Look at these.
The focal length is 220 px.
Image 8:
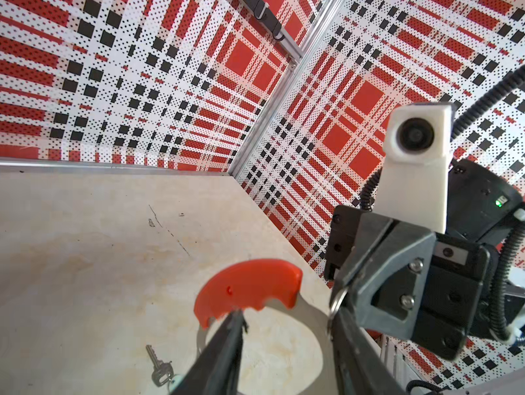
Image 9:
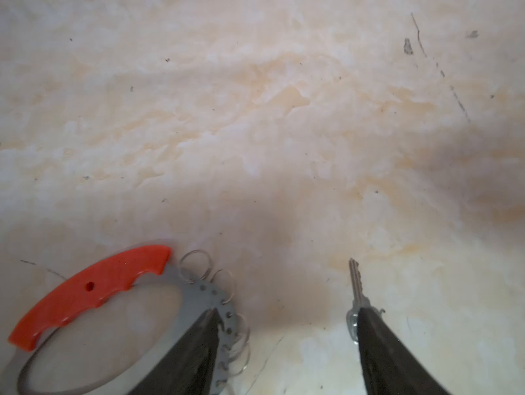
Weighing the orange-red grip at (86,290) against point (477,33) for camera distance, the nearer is the orange-red grip at (86,290).
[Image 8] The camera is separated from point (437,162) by 128 millimetres.
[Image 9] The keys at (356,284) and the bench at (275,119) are 153 millimetres apart.
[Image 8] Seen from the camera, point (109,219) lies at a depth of 447 millimetres.
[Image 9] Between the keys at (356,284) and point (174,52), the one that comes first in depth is the keys at (356,284).
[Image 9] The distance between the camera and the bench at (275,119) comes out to 214 millimetres.
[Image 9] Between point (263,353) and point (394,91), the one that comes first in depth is point (263,353).
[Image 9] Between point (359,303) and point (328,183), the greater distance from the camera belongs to point (328,183).
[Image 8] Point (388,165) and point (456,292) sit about 88 millimetres from each other.
